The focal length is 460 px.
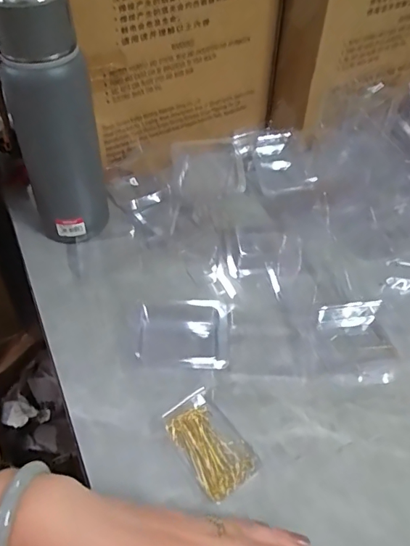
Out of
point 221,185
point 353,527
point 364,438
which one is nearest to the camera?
point 353,527

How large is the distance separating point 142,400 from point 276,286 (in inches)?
7.12

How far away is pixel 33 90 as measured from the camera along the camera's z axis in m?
0.395

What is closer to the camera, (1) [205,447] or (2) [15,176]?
(1) [205,447]

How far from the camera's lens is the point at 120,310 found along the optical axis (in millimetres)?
473

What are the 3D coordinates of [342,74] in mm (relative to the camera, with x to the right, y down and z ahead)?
(180, -263, 604)

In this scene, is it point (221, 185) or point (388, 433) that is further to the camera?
point (221, 185)

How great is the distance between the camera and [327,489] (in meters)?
0.377

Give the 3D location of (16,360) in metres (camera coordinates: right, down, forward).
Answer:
(-0.306, 0.141, 0.737)

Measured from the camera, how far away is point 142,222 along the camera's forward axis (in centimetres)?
55.7

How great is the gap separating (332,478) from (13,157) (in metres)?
0.568

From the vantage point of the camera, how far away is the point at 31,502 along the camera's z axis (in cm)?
30.1

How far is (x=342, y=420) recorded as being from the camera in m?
0.417

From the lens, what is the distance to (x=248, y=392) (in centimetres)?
43.0

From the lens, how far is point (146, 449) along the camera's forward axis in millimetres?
391

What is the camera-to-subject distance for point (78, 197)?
53.2cm

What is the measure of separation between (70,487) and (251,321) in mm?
230

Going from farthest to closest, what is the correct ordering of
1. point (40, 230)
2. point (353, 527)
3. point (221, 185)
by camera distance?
point (221, 185)
point (40, 230)
point (353, 527)

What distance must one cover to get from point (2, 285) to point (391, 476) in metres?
0.594

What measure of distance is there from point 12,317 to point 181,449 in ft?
1.675

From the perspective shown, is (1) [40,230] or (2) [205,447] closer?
(2) [205,447]

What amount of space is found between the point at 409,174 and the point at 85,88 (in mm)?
395

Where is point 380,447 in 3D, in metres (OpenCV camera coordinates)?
(0.140, 0.139, 0.404)
